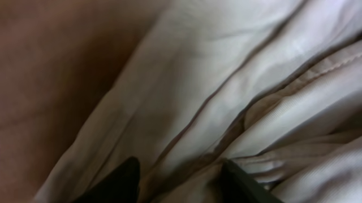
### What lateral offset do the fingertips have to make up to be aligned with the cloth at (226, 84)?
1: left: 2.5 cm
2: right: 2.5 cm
2

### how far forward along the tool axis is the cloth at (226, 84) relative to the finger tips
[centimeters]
2.1 cm.

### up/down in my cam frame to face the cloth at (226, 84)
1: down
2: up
2

